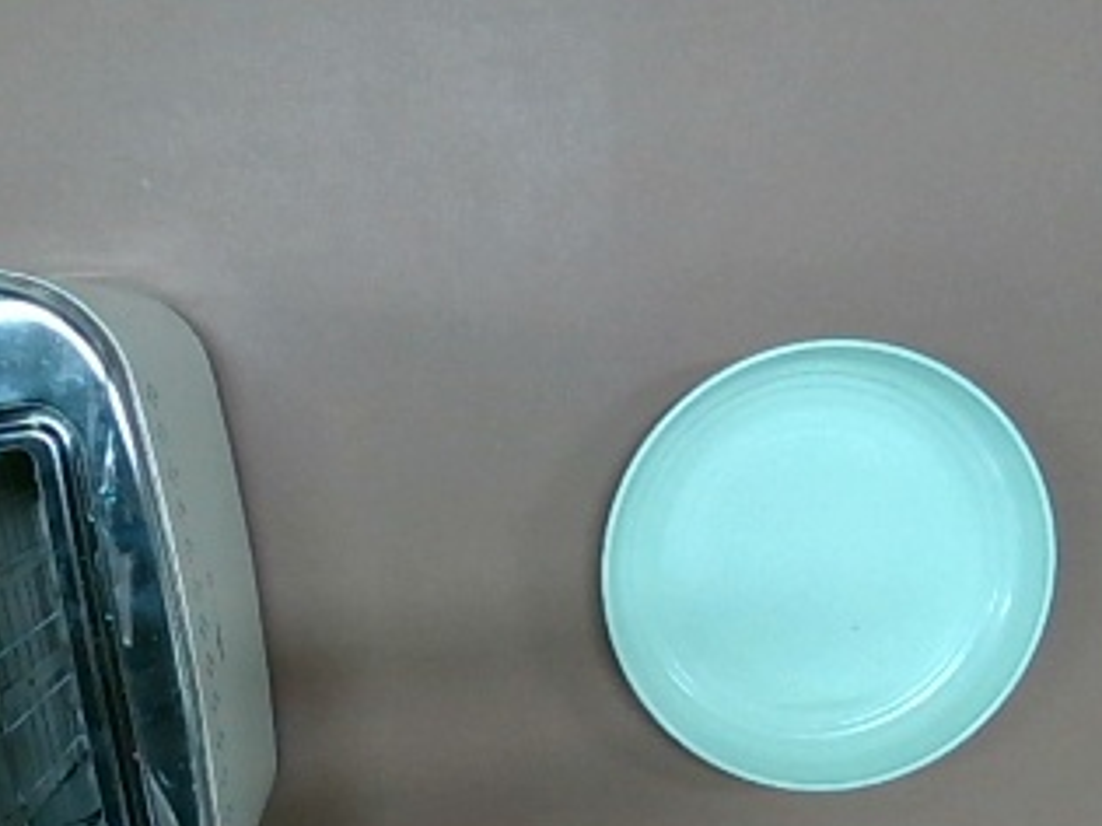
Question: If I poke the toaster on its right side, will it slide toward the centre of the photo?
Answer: no

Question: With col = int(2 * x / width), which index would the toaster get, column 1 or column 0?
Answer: column 0

